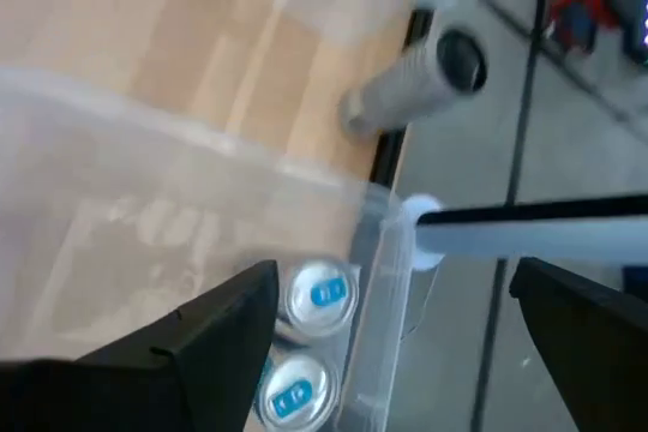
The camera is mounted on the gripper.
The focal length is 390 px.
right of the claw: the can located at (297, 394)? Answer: No.
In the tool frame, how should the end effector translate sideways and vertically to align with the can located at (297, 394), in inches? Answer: 1.9 left and 5.2 down
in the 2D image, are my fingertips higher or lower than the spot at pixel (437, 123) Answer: Lower.
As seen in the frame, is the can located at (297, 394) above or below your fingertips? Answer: Below.
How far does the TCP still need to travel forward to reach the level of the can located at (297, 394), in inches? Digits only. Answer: 3.5
